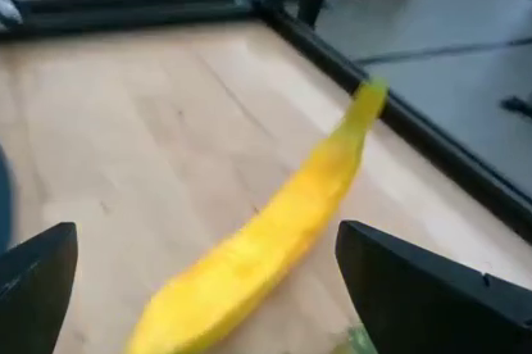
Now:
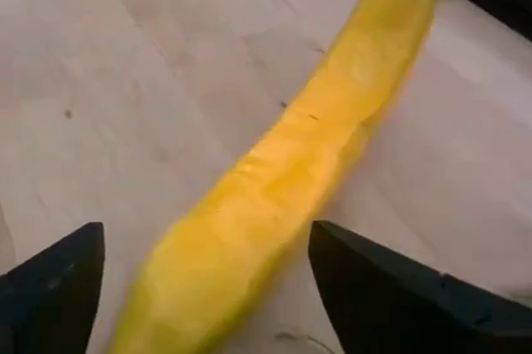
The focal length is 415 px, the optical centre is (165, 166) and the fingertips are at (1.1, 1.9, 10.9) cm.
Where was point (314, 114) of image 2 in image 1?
[274, 223]
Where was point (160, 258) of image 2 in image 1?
[158, 300]
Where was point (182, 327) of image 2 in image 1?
[168, 339]
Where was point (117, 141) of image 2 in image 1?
[138, 231]
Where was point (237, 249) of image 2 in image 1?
[212, 298]
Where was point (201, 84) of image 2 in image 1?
[198, 189]
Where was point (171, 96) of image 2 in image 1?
[176, 198]
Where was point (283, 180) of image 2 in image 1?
[248, 261]
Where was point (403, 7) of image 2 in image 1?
[335, 162]
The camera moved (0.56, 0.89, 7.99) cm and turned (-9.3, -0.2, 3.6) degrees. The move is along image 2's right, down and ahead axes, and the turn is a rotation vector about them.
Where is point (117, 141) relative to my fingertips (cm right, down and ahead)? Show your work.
Match in image 1: (138, 231)
Lens distortion: small
With the camera's turn undone = (138, 231) rotated by (9.3, 0.2, -3.6) degrees = (142, 165)
Disparity in x = 142 − 117 = 25 px
Pixels from centre = 142 − 165 = -23 px
Depth = (focal length × move right − pixels from centre × move ahead) / disparity = (415 × 0.56 − (-23) × 7.99) / 25 = (232.4 − (-183.77)) / 25 = 416.17 / 25 = 16.6 cm
Right of the camera = (x − centre x) × depth / focal length = (117 − 165) × 16.6 / 415 = -1.9 cm
Down from the camera = (y − centre y) × depth / focal length = (141 − 166) × 16.6 / 415 = -1.0 cm
Offset = (right, down, depth) − fingertips = (-1.9, -1.0, 16.6) − (1.1, 1.9, 10.9) = (-3.0, -2.9, 5.7) cm
Would the fingertips close on that exact spot? no
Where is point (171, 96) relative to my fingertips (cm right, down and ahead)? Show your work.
Match in image 1: (176, 198)
Lens distortion: small
With the camera's turn undone = (176, 198) rotated by (9.3, 0.2, -3.6) degrees = (177, 130)
Disparity in y = 130 − 96 = 34 px
Pixels from centre = 130 − 166 = -36 px
Depth = (focal length × move down − pixels from centre × move ahead) / disparity = (415 × 0.89 − (-36) × 7.99) / 34 = (369.35 − (-287.64)) / 34 = 656.99 / 34 = 19.3 cm
Right of the camera = (x − centre x) × depth / focal length = (171 − 165) × 19.3 / 415 = 0.3 cm
Down from the camera = (y − centre y) × depth / focal length = (96 − 166) × 19.3 / 415 = -3.3 cm
Offset = (right, down, depth) − fingertips = (0.3, -3.3, 19.3) − (1.1, 1.9, 10.9) = (-0.8, -5.2, 8.4) cm
Would the fingertips close on that exact spot? no
